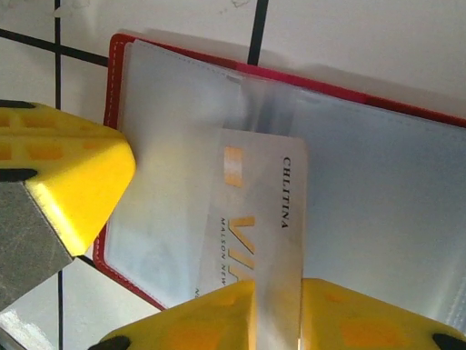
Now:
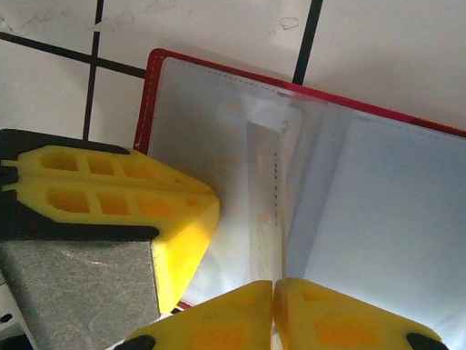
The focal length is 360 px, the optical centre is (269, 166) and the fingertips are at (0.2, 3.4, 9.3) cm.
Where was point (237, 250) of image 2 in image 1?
[192, 237]
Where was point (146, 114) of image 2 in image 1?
[112, 101]
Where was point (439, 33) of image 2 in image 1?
[398, 1]
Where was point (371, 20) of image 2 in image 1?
out of view
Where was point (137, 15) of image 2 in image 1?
out of view
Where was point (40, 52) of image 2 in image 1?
[7, 40]
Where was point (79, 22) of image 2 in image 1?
[40, 7]
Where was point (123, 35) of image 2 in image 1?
[82, 20]
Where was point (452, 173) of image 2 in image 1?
[410, 158]
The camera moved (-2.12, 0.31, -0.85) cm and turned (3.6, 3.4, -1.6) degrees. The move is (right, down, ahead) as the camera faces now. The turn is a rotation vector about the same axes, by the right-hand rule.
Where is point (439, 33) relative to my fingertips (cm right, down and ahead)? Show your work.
Match in image 1: (398, 1)
Lens distortion: small
With the camera's turn undone = (398, 1) rotated by (-3.6, -3.4, 1.6) degrees = (375, 34)
Disparity in x = 375 − 439 = -64 px
Pixels from centre = 375 − 269 = 106 px
Depth = (focal length × move right − pixels from centre × move ahead) / disparity = (360 × (-2.12) − 106 × (-0.85)) / (-64) = (-763.2 − (-90.1)) / (-64) = -673.1 / (-64) = 10.5 cm
Right of the camera = (x − centre x) × depth / focal length = (439 − 269) × 10.5 / 360 = 5.0 cm
Down from the camera = (y − centre y) × depth / focal length = (33 − 166) × 10.5 / 360 = -3.9 cm
Offset = (right, down, depth) − fingertips = (5.0, -3.9, 10.5) − (0.2, 3.4, 9.3) = (4.8, -7.3, 1.2) cm
If I closed now, would that point be between the fingertips? no
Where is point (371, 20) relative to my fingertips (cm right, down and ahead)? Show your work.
Match in image 1: out of view, so can't triangulate
Depth ≈ 11.3 cm
Right of the camera = (x − centre x) × depth / focal length = (371 − 269) × 11.3 / 360 = 3.2 cm
Down from the camera = (y − centre y) × depth / focal length = (20 − 166) × 11.3 / 360 = -4.6 cm
Offset = (right, down, depth) − fingertips = (3.2, -4.6, 11.3) − (0.2, 3.4, 9.3) = (3.0, -8.0, 2.0) cm
If I closed now, would that point be between the fingertips? no
